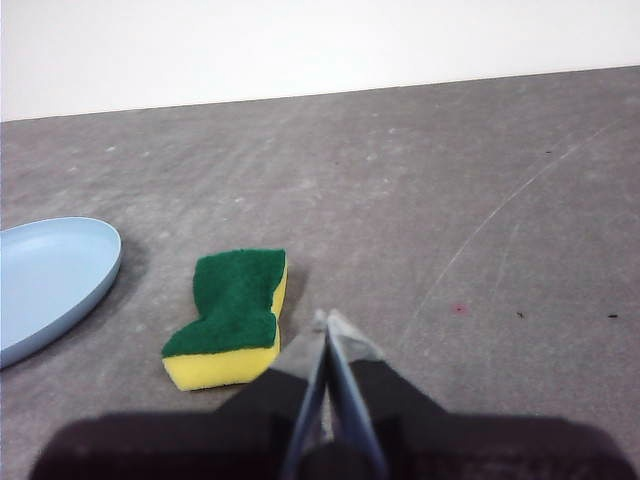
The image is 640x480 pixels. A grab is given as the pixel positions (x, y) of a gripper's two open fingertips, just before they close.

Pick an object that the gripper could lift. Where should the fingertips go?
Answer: [[188, 316], [297, 296]]

